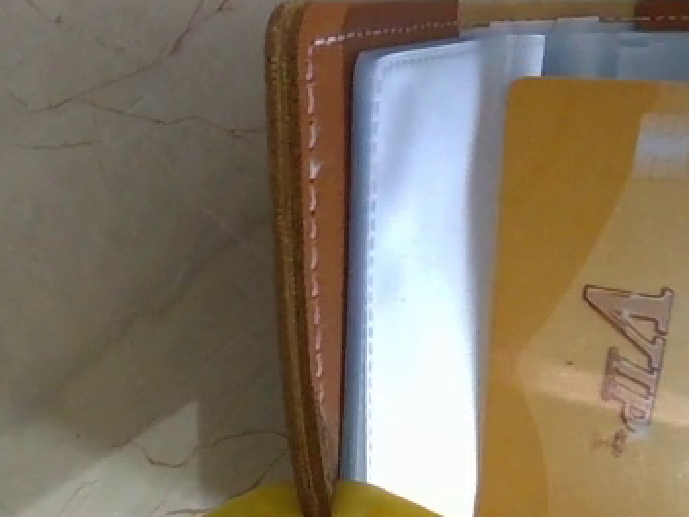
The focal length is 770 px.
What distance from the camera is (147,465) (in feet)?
0.355

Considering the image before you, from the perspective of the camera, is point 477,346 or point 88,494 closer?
point 88,494

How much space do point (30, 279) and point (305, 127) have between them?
0.044 m

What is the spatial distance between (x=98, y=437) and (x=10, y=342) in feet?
0.062

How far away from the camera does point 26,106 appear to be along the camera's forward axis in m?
0.087

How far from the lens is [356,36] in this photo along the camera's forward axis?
0.076 m

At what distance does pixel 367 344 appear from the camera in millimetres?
89

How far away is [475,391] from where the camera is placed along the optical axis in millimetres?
128

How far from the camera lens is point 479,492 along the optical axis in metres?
0.139

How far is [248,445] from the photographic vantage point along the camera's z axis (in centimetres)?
11.8

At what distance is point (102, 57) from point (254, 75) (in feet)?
0.070

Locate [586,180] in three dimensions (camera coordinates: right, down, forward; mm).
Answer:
(38, -12, 123)

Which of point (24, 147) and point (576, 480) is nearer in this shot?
point (24, 147)

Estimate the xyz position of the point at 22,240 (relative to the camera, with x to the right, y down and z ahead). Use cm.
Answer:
(-3.9, -0.2, 9.0)

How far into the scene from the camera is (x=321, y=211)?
73 millimetres

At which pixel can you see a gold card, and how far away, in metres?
[637,317], 0.131 metres

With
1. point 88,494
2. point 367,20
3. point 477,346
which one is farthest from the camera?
point 477,346

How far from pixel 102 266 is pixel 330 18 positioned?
0.045 m
